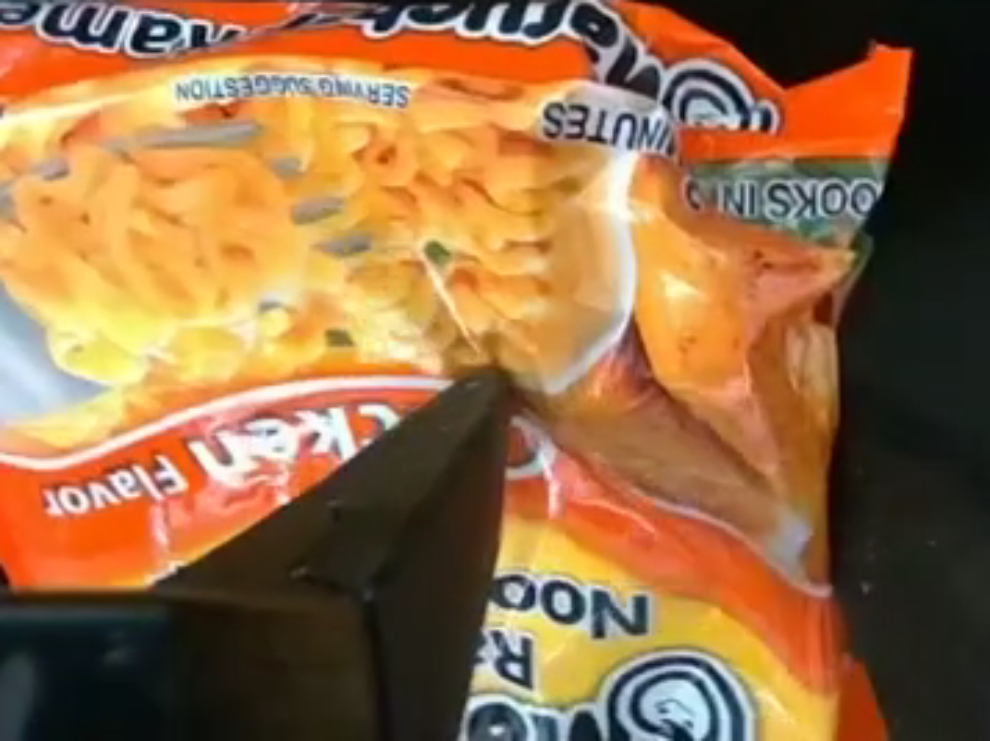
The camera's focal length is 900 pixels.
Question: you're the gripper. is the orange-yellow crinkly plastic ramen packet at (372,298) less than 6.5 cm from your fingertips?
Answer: yes

